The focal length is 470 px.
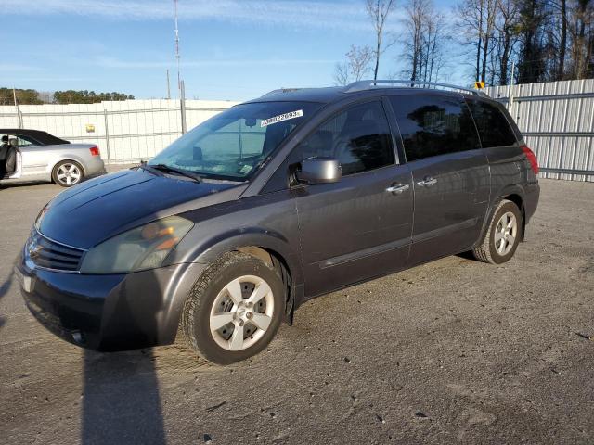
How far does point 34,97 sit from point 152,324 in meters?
34.2

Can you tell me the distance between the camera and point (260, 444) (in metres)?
2.30

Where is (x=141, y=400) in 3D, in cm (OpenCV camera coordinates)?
(-88, 101, 267)

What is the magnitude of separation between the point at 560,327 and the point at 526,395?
114cm

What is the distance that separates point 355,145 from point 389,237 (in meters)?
0.79

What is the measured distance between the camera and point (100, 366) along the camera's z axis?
3057 mm

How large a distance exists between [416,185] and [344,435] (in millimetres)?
2199

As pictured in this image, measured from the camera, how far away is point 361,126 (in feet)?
12.2

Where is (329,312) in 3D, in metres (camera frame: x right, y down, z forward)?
(0.26, 0.74, 3.87)

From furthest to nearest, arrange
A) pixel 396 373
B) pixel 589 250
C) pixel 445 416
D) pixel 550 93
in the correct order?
1. pixel 550 93
2. pixel 589 250
3. pixel 396 373
4. pixel 445 416

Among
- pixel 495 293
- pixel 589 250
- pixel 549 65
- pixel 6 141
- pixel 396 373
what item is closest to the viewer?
pixel 396 373

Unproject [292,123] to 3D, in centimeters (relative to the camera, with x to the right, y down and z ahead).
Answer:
(-3, -73, 348)

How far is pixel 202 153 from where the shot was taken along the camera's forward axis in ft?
12.6

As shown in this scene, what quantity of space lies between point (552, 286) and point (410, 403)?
260 cm

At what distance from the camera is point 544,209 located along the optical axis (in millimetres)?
8492

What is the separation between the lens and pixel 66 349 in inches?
129

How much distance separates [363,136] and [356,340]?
156cm

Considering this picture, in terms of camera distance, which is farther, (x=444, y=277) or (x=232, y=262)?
(x=444, y=277)

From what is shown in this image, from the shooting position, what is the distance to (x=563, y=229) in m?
6.87

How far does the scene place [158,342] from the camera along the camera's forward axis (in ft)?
9.12

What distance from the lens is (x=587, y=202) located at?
9242mm

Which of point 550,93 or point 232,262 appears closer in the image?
point 232,262

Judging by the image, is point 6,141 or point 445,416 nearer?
point 445,416
